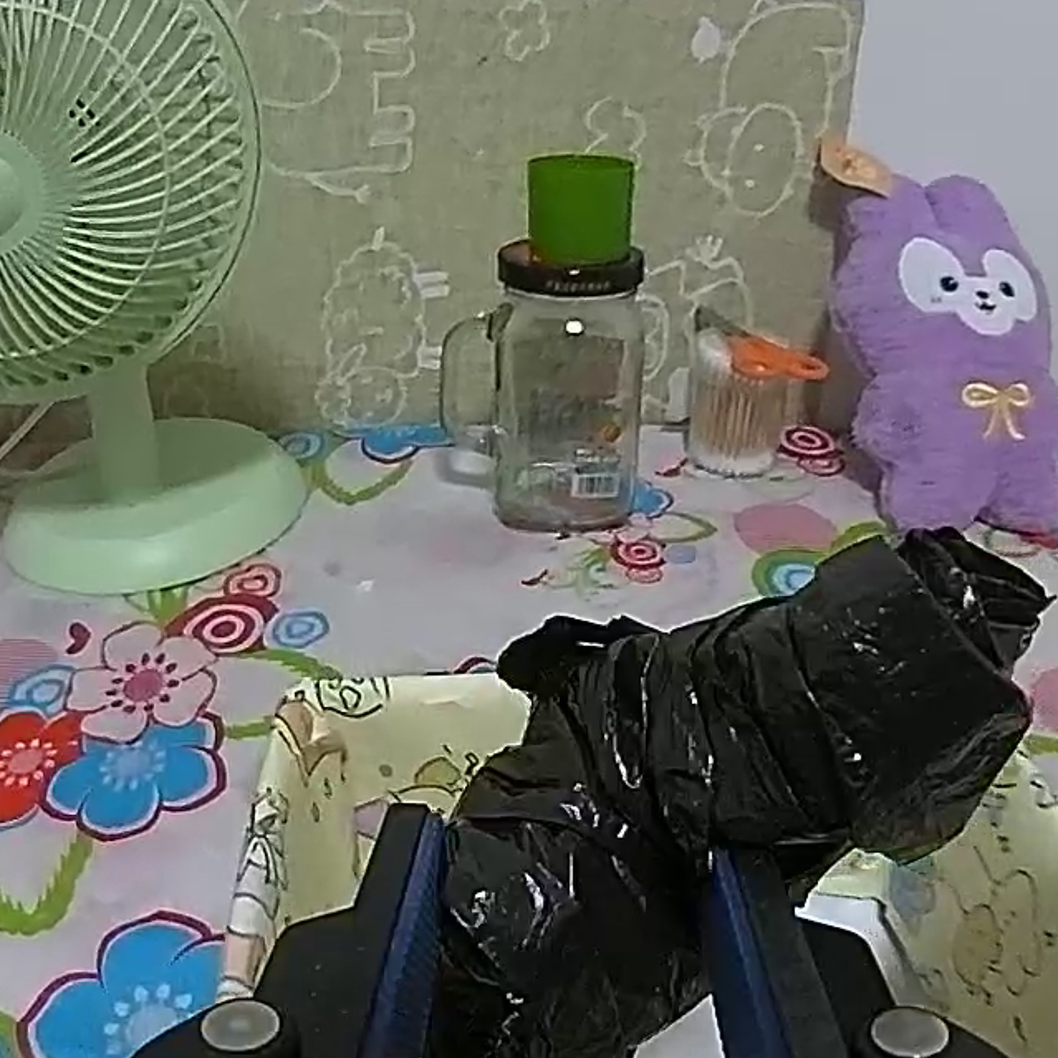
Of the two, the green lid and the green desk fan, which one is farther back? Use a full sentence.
Comparing the green lid with the green desk fan, the object at greater depth is the green lid.

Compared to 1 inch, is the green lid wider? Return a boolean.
True

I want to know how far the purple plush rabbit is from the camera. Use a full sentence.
The purple plush rabbit has a depth from the camera of 21.0 inches.

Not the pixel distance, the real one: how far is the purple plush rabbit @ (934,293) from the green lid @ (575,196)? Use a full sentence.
The green lid @ (575,196) lies at a distance from the purple plush rabbit @ (934,293) of about 8.6 inches.

